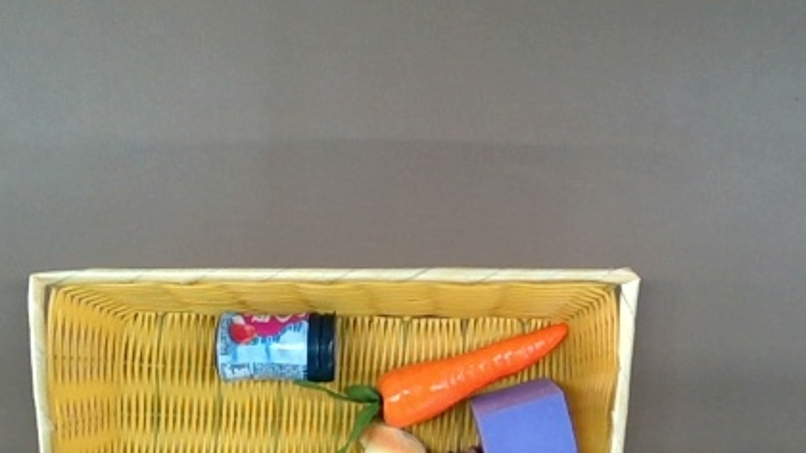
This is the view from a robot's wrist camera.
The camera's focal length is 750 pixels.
Find the distance between the small can at x=263, y=348 and the camera. In inches, please. Reply in plain English. -> Roughly 19 inches from the viewpoint.
The small can at x=263, y=348: how long (inches)? Reply in plain English. -> I'd put the small can at x=263, y=348 at 3 inches.
Can you tell whether the small can at x=263, y=348 is broader than 0.7 inches? Yes or no? -> yes
